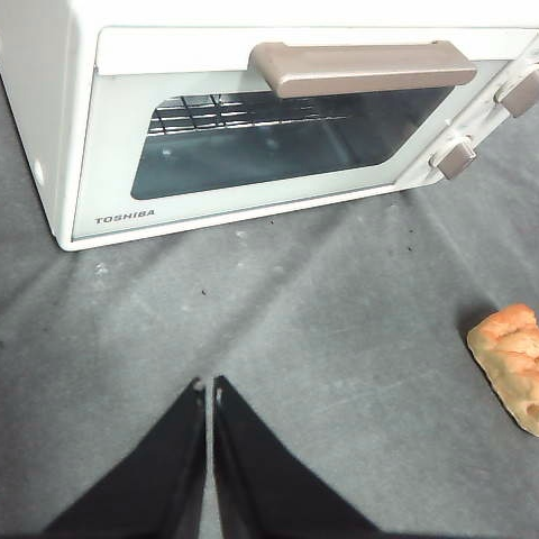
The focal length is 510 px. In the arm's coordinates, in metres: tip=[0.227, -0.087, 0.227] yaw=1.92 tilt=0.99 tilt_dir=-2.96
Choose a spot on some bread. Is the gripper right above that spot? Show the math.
Bread: at (510, 347)
Going straight down, the gripper lands at: (120, 515)
Gap right in the image ≈ 0.289 m
Gap up in the image ≈ 0.128 m
Image right, in the arm's axes = (cos(yaw), sin(yaw)) = (cos(1.92), sin(1.92)) = (-0.342, 0.940)
Image up, in the arm's axes = (-sin(yaw), cos(yaw)) = (-0.940, -0.342)
Move = gap right × image right + gap up × image up = 0.289 × (-0.342, 0.940) + 0.128 × (-0.940, -0.342) = (-0.219, 0.228) m
New position = tip + move = (0.227, -0.087) + (-0.219, 0.228) = (0.008, 0.141) m
Distance to move = √((-0.219)² + 0.228²) = 0.316 m
Lined up (within 0.02 m)? 0.316 ≥ 0.02, so no
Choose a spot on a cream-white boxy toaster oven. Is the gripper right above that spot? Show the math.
Cream-white boxy toaster oven: at (208, 135)
Going straight down, the gripper lands at: (120, 515)
Gap right in the image ≈ 0.036 m
Gap up in the image ≈ 0.275 m
Image right, in the arm's axes = (cos(yaw), sin(yaw)) = (cos(1.92), sin(1.92)) = (-0.342, 0.940)
Image up, in the arm's axes = (-sin(yaw), cos(yaw)) = (-0.940, -0.342)
Move = gap right × image right + gap up × image up = 0.036 × (-0.342, 0.940) + 0.275 × (-0.940, -0.342) = (-0.271, -0.060) m
New position = tip + move = (0.227, -0.087) + (-0.271, -0.060) = (-0.044, -0.147) m
Distance to move = √((-0.271)² + (-0.060)²) = 0.278 m
Lined up (within 0.02 m)? 0.278 ≥ 0.02, so no
